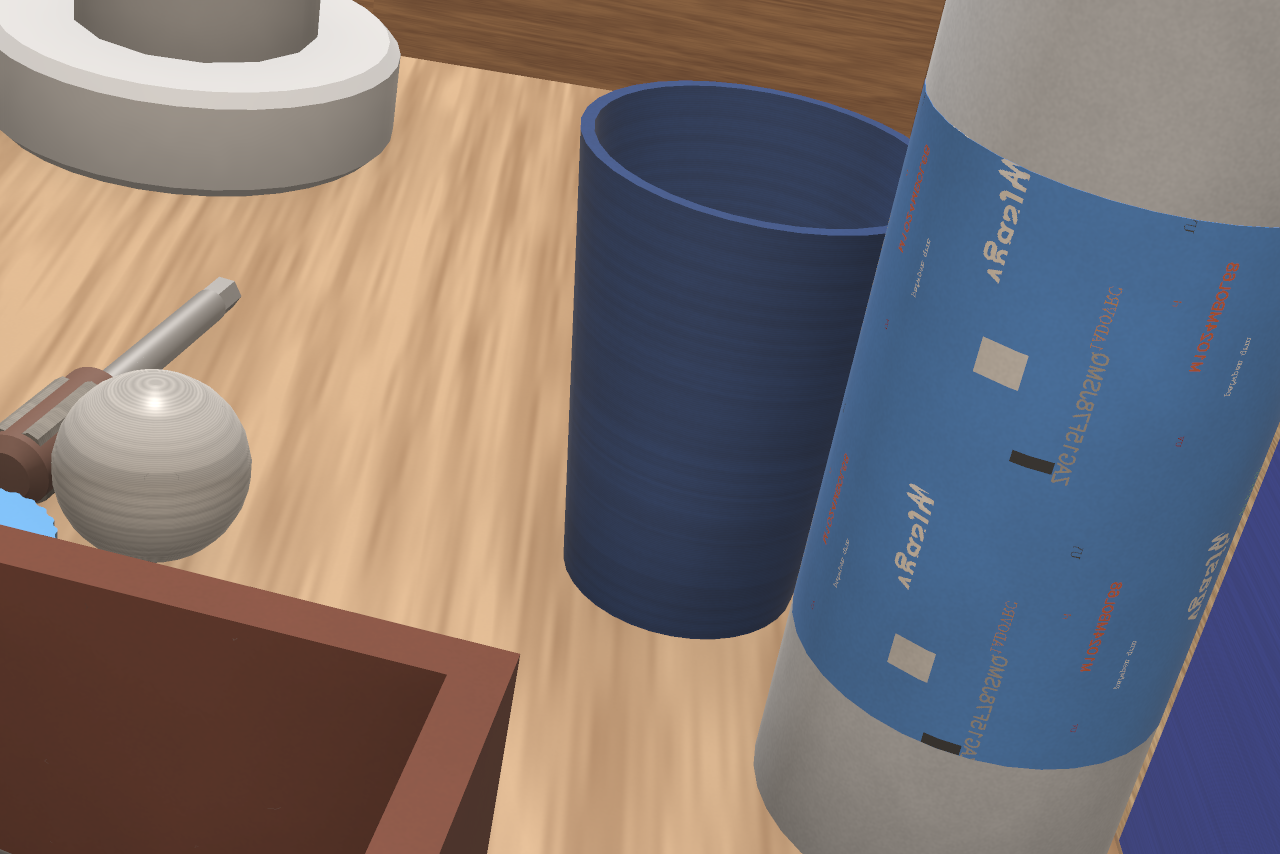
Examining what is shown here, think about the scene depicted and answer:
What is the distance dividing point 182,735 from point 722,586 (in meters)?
0.15

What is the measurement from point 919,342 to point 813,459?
0.09m

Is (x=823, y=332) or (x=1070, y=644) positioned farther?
(x=823, y=332)

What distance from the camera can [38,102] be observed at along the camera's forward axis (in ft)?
1.85

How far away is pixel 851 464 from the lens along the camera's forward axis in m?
0.33

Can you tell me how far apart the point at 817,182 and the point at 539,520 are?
107 mm

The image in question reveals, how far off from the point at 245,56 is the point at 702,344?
27.3 cm

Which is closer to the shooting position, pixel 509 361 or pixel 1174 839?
pixel 509 361

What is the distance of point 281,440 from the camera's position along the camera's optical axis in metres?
0.46

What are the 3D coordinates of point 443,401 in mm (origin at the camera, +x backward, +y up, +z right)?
(-491, 7, -53)

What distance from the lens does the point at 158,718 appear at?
28.9cm

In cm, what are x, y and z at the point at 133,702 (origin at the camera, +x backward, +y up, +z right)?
(-28.8, -4.3, -8.0)

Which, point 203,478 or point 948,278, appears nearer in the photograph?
point 948,278

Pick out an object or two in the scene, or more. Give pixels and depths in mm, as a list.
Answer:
- ball [151, 465]: 383 mm
- screwdriver [53, 403]: 424 mm

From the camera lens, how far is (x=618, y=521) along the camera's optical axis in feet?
1.33

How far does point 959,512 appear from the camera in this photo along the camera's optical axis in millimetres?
313

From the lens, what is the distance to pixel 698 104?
16.47 inches

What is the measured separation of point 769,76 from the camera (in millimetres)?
1265
